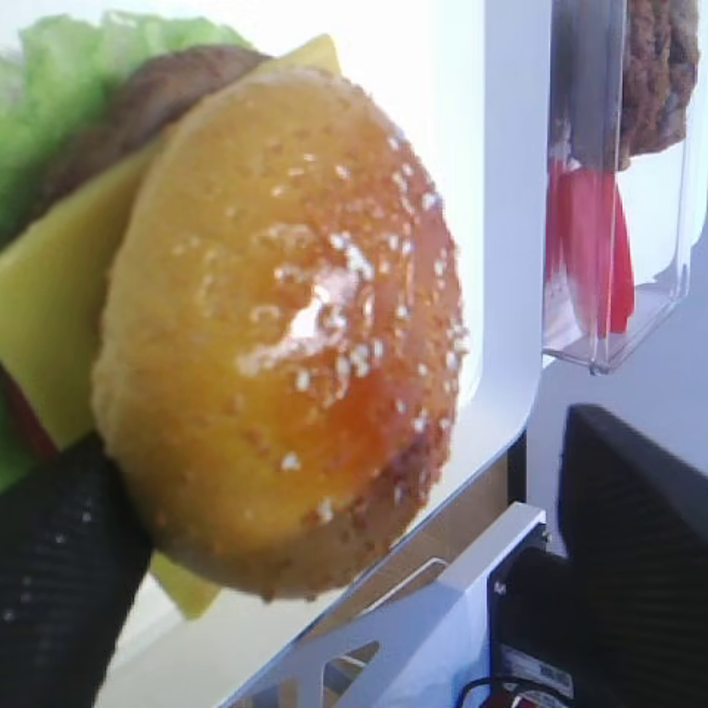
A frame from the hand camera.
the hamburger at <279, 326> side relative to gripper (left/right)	left
